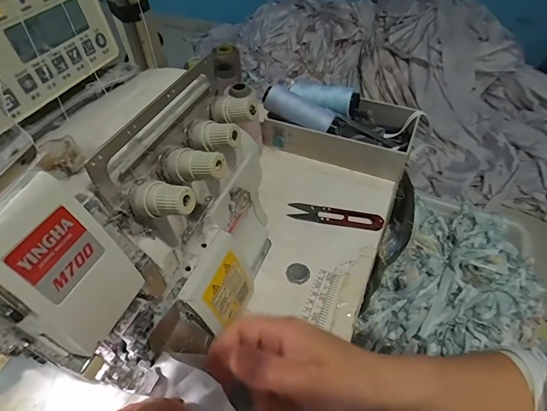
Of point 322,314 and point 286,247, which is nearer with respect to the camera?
point 322,314

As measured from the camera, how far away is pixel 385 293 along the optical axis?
0.827m

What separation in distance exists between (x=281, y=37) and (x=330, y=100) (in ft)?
5.604

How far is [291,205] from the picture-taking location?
1.551 feet

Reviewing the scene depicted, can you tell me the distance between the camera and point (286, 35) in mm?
2024

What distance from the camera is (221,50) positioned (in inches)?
21.54

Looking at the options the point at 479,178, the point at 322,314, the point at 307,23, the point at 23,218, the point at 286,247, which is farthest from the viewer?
the point at 307,23

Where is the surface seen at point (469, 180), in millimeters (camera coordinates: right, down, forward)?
(946, -120, 1727)

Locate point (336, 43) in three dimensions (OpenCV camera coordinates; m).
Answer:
(0.337, -0.862, 1.900)

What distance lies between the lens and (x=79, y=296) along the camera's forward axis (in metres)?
0.171

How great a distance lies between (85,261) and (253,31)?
2.173 metres

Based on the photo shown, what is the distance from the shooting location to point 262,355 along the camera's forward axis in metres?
0.217

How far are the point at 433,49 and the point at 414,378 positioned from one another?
2.118 metres

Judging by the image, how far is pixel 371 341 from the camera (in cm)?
80.5

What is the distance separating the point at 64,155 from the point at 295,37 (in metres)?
2.041

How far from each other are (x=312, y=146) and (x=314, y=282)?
8.22 inches

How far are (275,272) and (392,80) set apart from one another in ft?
5.948

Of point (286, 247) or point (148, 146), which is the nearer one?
point (148, 146)

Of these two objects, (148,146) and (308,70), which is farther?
(308,70)

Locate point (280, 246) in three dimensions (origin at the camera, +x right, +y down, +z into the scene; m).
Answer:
(0.009, 0.049, 0.427)

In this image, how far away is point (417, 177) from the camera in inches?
69.83

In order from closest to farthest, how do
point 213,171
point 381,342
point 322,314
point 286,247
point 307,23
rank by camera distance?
point 213,171 < point 322,314 < point 286,247 < point 381,342 < point 307,23

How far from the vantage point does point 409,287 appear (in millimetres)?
784
